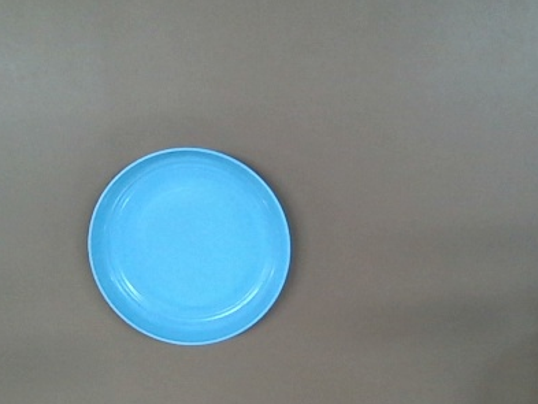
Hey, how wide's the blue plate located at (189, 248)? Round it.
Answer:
20 centimetres
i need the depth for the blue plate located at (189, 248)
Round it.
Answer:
54 centimetres
